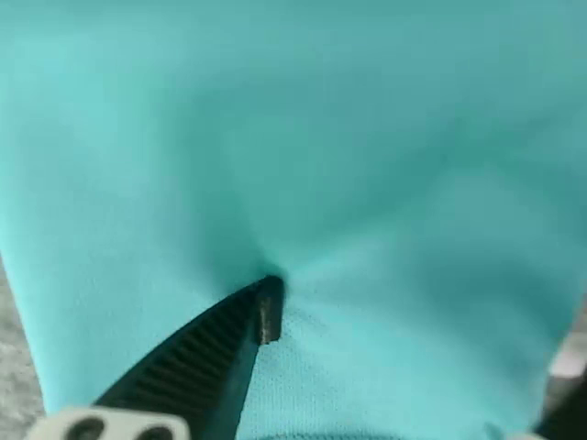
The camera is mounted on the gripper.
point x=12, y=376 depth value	13.9 cm
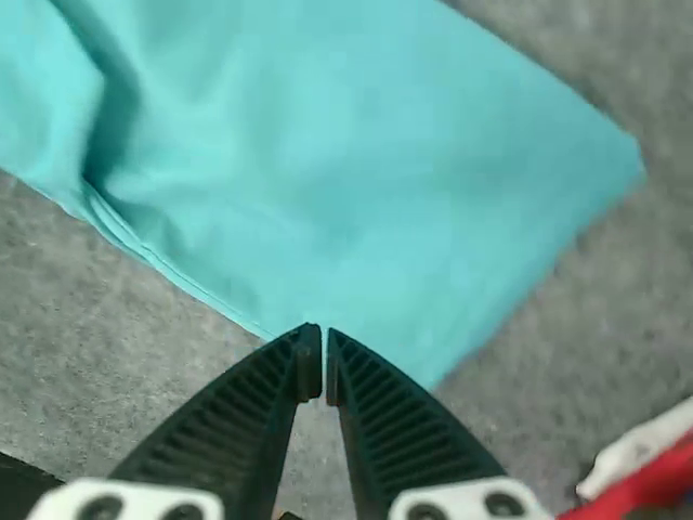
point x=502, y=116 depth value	18.5 cm
